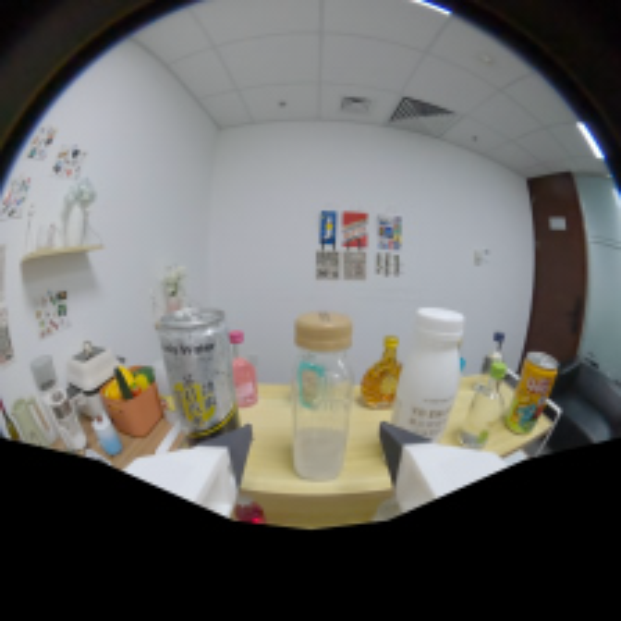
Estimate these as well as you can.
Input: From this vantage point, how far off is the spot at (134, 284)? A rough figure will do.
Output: 99 cm
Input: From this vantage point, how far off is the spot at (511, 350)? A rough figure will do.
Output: 213 cm
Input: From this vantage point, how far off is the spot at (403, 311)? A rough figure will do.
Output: 203 cm
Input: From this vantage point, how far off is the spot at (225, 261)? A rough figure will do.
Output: 195 cm
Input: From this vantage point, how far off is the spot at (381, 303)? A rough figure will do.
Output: 202 cm
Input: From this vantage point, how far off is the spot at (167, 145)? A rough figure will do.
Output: 102 cm
